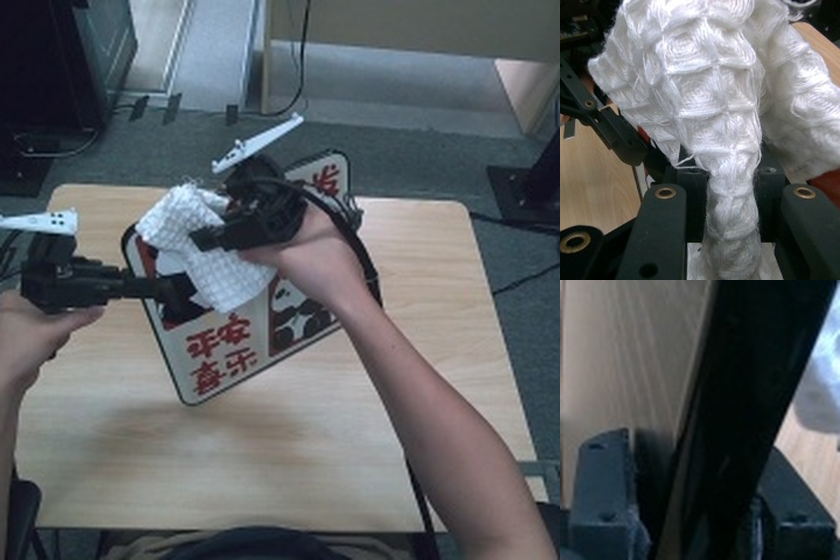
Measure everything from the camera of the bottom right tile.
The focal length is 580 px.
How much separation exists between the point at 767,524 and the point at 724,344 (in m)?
0.027

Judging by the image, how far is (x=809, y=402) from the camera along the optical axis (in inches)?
6.40

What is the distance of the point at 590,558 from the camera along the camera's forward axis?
79 mm

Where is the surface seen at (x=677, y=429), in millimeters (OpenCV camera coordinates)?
(-3, 1, 79)

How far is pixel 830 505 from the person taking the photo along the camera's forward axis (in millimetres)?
541

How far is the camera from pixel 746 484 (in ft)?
0.258

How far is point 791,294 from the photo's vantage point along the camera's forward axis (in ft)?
0.214

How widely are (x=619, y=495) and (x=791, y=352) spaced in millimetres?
36

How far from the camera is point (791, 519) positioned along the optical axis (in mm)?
79

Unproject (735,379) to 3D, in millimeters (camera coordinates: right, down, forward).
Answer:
(4, -5, 71)

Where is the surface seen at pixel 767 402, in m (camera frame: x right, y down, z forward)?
(0.008, -0.002, 0.073)

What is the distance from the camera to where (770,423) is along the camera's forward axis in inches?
2.94

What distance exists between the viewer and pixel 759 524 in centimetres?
8.2

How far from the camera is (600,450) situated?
4.27 inches
